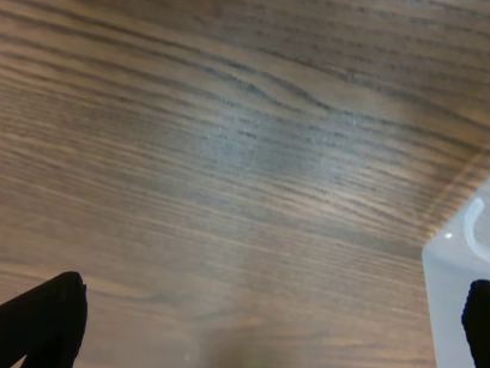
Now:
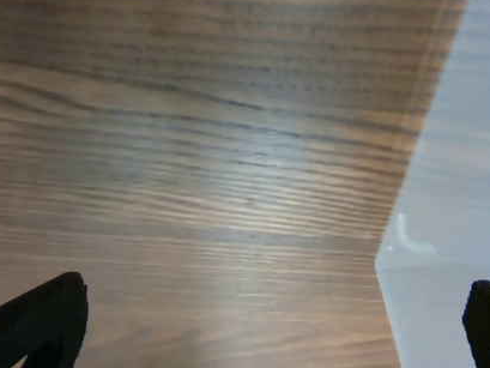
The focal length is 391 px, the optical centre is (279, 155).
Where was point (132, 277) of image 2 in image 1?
[292, 271]
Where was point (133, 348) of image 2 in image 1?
[263, 337]
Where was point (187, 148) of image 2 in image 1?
[403, 158]
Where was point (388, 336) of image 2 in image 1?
out of view
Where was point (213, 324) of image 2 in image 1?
[349, 331]
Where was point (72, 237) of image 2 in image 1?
[254, 225]
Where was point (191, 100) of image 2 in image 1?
[428, 112]
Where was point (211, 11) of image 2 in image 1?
[489, 27]
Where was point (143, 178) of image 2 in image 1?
[347, 180]
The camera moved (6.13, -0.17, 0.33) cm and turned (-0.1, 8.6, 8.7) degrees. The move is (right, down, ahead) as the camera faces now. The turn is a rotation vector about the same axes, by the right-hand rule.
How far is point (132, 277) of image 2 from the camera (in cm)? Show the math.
Match in image 1: (292, 271)
Lens distortion: small
With the camera's turn undone = (292, 271) rotated by (0.1, -8.6, -8.7) degrees = (251, 272)
Shift in x = 251 − 132 = 119 px
Pixels from centre = 251 − 279 = -28 px
Depth = (focal length × move right − pixels from centre × move ahead) ÷ shift = (391 × 6.13 − (-28) × 0.33) ÷ 119 = (2396.83 − (-9.24)) ÷ 119 = 2406.07 ÷ 119 = 20.2 cm
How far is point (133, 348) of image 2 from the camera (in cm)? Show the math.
Match in image 1: (263, 337)
Lens distortion: small
With the camera's turn undone = (263, 337) rotated by (0.1, -8.6, -8.7) degrees = (232, 343)
Shift in x = 232 − 133 = 99 px
Pixels from centre = 232 − 279 = -47 px
Depth = (focal length × move right − pixels from centre × move ahead) ÷ shift = (391 × 6.13 − (-47) × 0.33) ÷ 99 = (2396.83 − (-15.51)) ÷ 99 = 2412.34 ÷ 99 = 24.4 cm
